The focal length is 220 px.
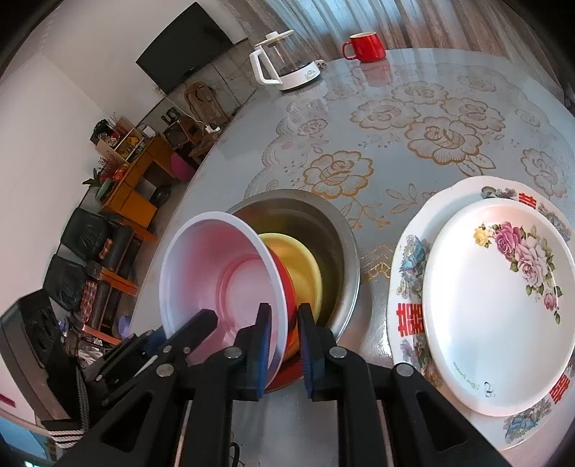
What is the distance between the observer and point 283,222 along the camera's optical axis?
202 millimetres

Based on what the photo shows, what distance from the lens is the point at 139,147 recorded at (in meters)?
2.268

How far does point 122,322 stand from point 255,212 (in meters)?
2.185

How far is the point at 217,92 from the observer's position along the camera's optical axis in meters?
1.711

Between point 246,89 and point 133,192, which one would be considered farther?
point 133,192

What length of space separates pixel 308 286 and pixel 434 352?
95mm

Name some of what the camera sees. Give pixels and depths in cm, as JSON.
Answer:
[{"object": "yellow bowl", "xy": [302, 266], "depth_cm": 15.8}, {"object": "basin", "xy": [334, 222], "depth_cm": 15.4}]

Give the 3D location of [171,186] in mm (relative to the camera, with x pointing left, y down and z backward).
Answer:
(1572, -898, -2759)

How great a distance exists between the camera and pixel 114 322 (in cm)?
205.5

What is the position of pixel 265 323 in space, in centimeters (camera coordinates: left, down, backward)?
(0.8, 3.4, -9.7)

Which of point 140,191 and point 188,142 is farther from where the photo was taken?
point 140,191

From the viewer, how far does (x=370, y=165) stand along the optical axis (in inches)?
9.16

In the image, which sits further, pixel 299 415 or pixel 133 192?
pixel 133 192

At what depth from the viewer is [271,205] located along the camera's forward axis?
0.202 metres

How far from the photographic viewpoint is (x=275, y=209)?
20.3cm

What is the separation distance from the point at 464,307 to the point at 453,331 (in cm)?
2.0

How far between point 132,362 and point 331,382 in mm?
162

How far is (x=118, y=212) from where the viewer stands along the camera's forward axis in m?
1.971
